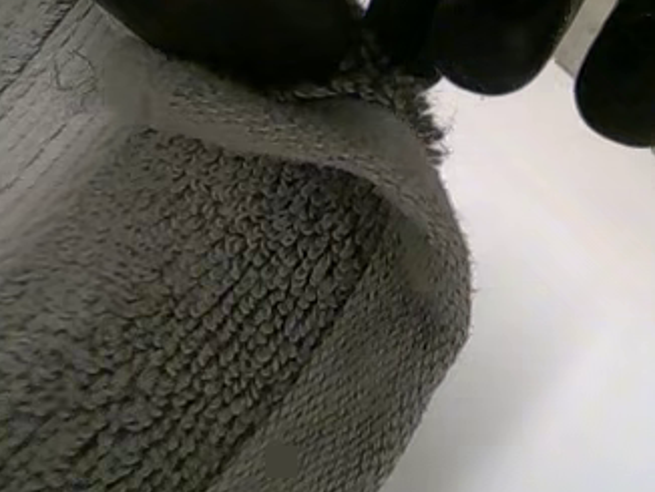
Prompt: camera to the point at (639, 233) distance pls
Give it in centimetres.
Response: 41.1 centimetres or so.

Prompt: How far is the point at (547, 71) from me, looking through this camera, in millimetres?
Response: Around 506 millimetres.

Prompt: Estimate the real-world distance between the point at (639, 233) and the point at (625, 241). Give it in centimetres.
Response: Looks like 2.2 centimetres.

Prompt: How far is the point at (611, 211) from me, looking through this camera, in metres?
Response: Maybe 0.411 metres.

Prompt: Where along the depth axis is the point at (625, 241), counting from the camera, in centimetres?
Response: The camera is 39.5 centimetres from the point at (625, 241).

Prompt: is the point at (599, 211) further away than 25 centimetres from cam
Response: yes

